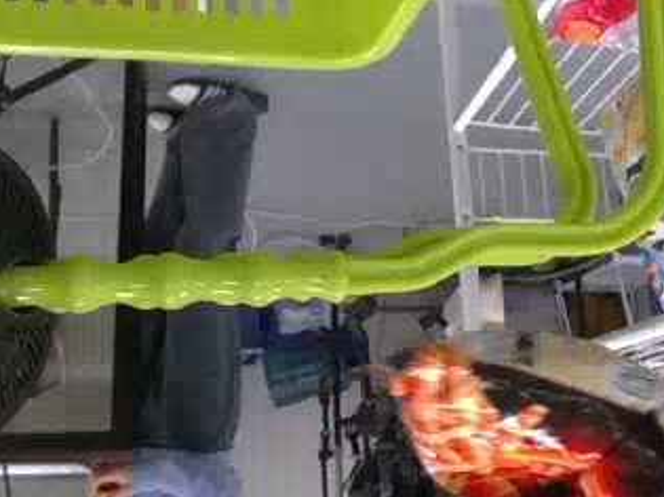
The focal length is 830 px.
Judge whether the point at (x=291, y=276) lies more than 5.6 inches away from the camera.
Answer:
Yes.
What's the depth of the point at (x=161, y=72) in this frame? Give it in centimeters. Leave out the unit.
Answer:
204.4
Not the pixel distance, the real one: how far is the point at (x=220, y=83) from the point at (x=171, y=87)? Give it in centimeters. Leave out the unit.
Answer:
12.5
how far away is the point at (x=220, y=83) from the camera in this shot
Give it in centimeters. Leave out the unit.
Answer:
205.6
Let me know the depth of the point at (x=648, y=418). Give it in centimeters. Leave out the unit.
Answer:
31.8
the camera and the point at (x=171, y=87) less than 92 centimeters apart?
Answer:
No.
